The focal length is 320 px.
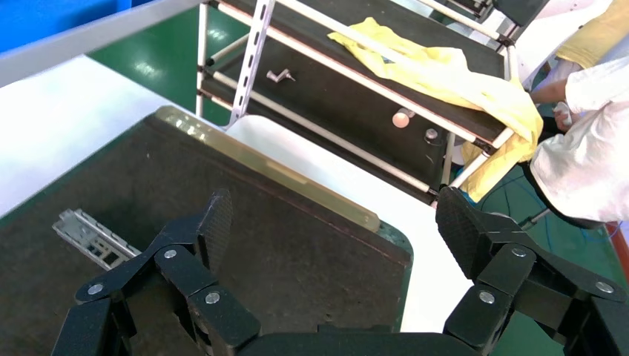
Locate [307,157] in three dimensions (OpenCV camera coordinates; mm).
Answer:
(-16, -49, 657)

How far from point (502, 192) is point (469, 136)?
148.7 centimetres

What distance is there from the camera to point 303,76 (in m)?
1.42

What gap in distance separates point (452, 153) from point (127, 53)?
1.88 m

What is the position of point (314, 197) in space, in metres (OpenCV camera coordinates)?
(-0.001, 0.027, 0.550)

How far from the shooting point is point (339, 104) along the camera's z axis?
1.38 metres

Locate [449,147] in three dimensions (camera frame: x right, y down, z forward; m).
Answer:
(0.603, -0.152, 1.443)

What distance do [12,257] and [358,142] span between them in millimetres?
1068

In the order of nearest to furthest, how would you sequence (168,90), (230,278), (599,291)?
(599,291) → (230,278) → (168,90)

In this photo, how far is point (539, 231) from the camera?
208.0cm

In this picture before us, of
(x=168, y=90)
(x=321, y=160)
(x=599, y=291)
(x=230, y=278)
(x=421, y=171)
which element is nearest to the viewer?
(x=599, y=291)

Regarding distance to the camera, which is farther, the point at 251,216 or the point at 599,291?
the point at 251,216

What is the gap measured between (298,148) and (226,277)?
0.32 meters

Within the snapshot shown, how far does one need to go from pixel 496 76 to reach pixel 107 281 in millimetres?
1395

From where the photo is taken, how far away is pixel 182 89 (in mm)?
1887

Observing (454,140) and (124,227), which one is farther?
(454,140)

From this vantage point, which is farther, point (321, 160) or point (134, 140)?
point (321, 160)

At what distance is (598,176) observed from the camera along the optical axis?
108.2cm

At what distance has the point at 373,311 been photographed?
45.6 cm

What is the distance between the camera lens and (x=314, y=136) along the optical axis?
46.91 inches

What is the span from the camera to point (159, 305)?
4.09 inches

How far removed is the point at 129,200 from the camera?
1.485ft

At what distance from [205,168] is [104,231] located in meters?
0.17
